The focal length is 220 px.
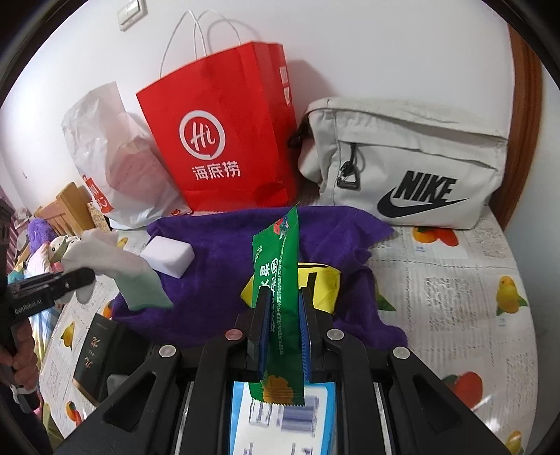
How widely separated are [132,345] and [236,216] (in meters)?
0.245

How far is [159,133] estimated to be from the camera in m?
0.296

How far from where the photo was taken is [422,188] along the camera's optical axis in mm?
241

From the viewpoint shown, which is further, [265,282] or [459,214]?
[459,214]

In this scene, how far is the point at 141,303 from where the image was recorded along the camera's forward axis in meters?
0.207

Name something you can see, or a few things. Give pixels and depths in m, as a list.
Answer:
- white sponge block (168,256): 0.286 m
- green snack packet (280,280): 0.114 m
- small yellow pouch (326,284): 0.213 m
- red paper bag (224,140): 0.285 m
- grey Nike bag (413,168): 0.232 m
- blue box (280,417): 0.117 m

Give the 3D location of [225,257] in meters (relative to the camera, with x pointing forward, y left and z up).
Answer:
(0.313, 0.088, -0.029)

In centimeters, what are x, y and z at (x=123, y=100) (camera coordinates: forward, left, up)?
(34.9, 41.3, 35.1)

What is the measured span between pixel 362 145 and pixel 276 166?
0.128 metres

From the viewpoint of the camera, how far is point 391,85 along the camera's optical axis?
10.70 inches

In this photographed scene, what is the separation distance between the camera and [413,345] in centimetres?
18.3

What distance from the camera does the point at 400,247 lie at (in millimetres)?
278

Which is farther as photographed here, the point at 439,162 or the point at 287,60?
the point at 287,60

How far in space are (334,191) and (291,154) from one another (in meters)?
0.096

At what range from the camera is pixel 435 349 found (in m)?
0.170

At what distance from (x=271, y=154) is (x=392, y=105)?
18.6cm

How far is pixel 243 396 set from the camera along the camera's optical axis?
0.132 metres

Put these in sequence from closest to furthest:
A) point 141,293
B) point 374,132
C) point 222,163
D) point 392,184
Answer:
point 141,293
point 374,132
point 392,184
point 222,163
